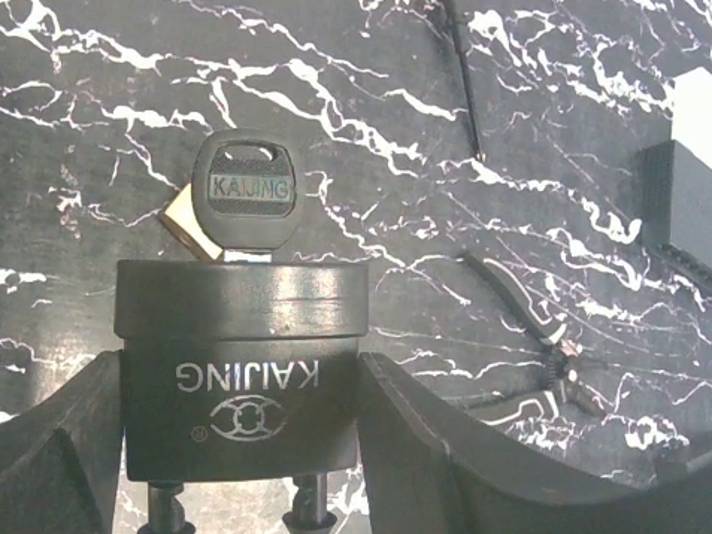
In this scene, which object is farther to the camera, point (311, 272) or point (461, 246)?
point (461, 246)

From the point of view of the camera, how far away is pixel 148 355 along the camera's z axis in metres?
0.129

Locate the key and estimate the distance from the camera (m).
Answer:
(244, 200), 0.145 m

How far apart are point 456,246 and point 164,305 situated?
0.348 m

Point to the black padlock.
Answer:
[242, 319]

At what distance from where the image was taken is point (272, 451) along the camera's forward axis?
135 mm

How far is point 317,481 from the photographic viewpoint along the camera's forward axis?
0.483 ft

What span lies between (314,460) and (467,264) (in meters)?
0.339

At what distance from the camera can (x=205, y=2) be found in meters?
0.370

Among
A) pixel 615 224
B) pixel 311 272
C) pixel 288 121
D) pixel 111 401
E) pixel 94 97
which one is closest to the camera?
pixel 111 401

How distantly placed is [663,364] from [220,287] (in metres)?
0.548

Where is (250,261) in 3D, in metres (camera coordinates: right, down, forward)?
(-0.022, -0.001, 0.135)

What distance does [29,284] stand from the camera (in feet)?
0.929

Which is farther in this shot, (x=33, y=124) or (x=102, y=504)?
(x=33, y=124)

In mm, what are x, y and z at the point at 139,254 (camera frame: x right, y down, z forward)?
(-111, -7, 319)

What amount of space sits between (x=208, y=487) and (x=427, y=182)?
0.249 metres

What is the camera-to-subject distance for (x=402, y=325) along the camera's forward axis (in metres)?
0.419

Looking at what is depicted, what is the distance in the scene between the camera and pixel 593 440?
515 mm

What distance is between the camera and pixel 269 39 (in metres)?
0.394
